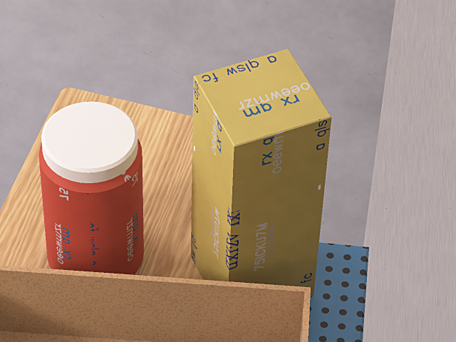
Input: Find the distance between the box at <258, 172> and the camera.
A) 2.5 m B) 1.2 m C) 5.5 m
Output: B
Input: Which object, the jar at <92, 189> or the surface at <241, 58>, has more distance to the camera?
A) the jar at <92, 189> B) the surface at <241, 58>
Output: B
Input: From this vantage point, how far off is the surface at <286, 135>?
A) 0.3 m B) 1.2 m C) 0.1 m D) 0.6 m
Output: B
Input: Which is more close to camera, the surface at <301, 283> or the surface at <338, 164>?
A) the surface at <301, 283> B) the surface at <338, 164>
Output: A
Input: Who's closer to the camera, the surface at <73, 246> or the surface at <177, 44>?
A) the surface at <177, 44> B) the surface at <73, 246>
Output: B
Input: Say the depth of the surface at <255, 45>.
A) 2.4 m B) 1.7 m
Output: B
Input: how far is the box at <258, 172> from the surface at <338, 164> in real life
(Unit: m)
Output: 0.6 m
